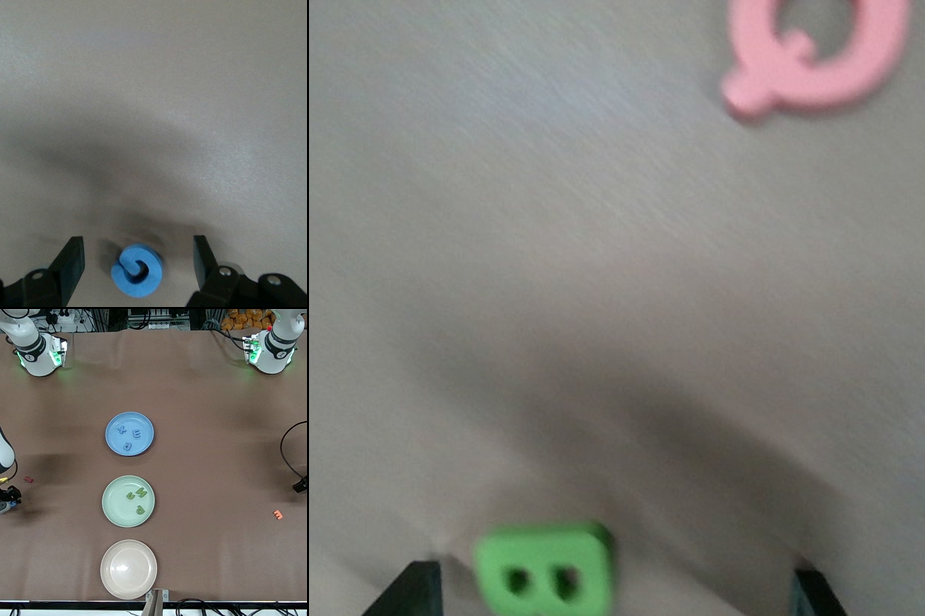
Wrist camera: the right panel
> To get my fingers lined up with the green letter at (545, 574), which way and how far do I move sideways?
1.5 centimetres left
